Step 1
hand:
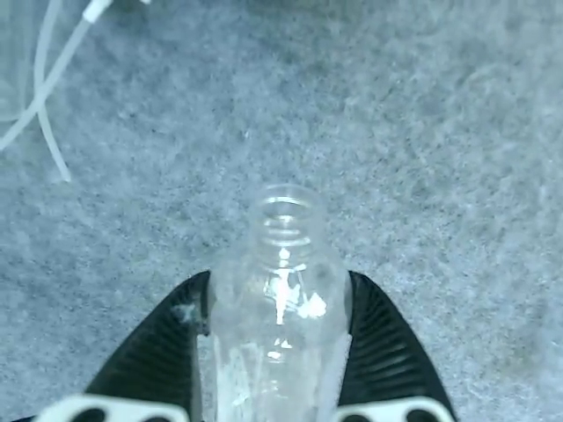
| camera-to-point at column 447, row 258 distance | 0.181m |
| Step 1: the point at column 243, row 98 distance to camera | 0.156m |
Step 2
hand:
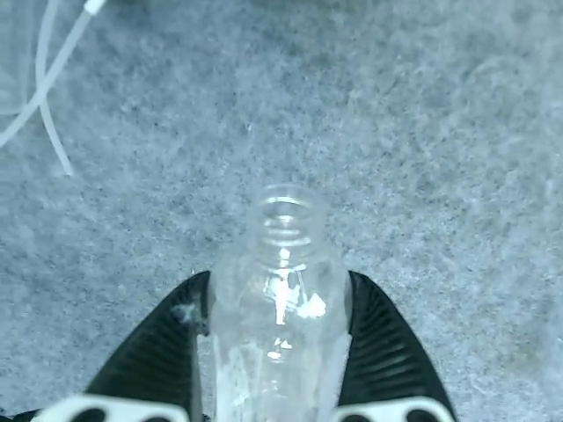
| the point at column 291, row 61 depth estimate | 0.150m |
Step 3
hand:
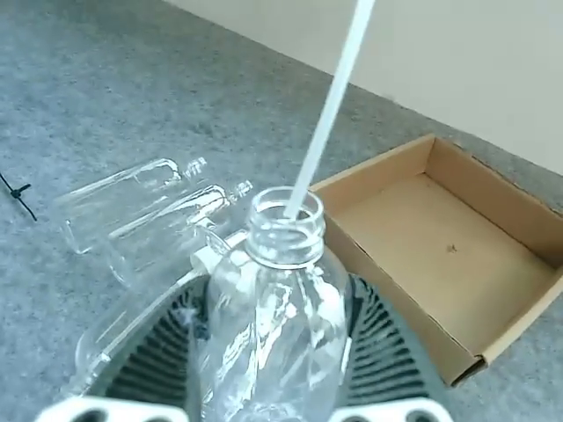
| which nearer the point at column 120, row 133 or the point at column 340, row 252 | The point at column 340, row 252 |
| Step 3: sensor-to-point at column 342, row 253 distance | 0.271m |
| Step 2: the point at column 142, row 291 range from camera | 0.188m |
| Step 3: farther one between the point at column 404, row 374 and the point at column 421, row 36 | The point at column 421, row 36 |
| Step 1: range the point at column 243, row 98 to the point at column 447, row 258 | 0.114m |
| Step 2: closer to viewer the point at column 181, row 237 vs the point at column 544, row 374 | The point at column 181, row 237 |
